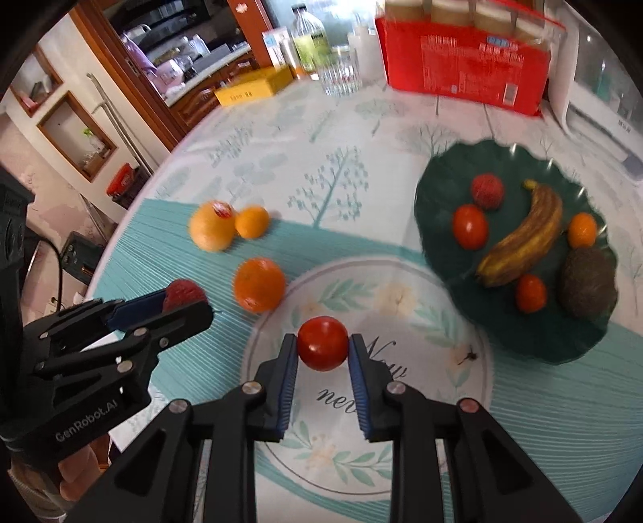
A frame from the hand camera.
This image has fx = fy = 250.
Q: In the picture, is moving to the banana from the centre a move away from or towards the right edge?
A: Towards.
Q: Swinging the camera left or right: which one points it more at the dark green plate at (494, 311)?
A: Right.
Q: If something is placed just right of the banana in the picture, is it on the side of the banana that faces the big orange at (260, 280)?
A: No.
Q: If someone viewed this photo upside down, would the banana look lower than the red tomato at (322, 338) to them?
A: Yes.
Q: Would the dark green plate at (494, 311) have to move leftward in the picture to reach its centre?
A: Yes.
